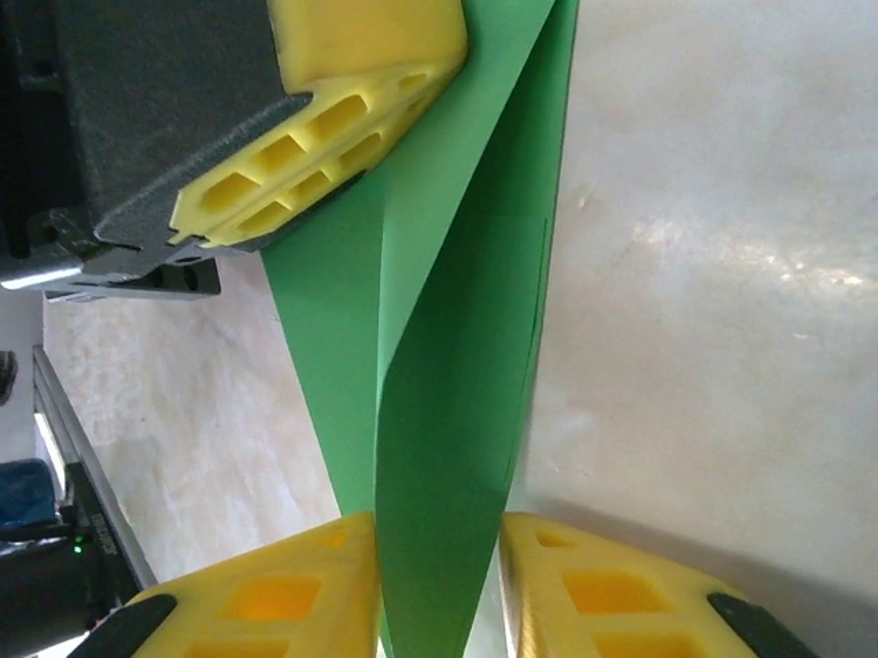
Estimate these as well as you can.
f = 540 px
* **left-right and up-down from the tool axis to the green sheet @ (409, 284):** Left: 0.6 centimetres, up: 3.6 centimetres.
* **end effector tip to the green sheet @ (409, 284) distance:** 4.6 centimetres.
